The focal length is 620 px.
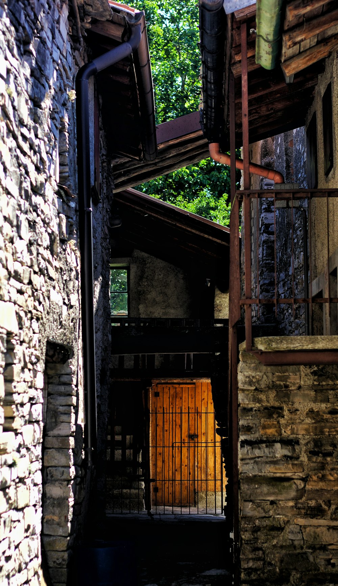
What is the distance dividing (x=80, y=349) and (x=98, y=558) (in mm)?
1715

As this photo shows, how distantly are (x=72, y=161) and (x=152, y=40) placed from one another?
1726 cm

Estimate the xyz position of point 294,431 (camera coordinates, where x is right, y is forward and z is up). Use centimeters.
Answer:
(102, 500, -112)

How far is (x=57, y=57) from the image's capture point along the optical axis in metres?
5.03

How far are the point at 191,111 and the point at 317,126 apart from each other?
14151mm

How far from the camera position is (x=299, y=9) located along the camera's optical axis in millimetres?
4477

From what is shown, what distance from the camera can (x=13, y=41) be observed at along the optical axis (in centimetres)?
385

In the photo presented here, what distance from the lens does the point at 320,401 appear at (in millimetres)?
5035

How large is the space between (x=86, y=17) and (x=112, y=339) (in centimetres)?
452

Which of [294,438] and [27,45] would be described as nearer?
[27,45]

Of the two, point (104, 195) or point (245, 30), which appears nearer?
point (245, 30)

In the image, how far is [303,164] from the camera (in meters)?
7.69

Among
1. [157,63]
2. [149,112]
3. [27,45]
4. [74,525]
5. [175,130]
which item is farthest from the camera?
[157,63]

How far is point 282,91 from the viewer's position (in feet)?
21.2

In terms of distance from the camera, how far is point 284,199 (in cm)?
539

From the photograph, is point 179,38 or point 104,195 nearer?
point 104,195

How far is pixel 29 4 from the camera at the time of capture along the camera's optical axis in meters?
4.23

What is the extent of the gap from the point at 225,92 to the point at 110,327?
139 inches

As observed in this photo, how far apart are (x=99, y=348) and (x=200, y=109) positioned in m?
2.98

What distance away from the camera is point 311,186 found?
22.8ft

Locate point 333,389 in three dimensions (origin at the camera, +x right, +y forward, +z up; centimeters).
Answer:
(135, 504, -79)

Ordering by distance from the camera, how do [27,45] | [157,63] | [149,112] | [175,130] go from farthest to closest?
[157,63], [175,130], [149,112], [27,45]

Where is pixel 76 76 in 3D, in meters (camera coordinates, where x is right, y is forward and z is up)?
(-0.85, 5.67, 1.99)
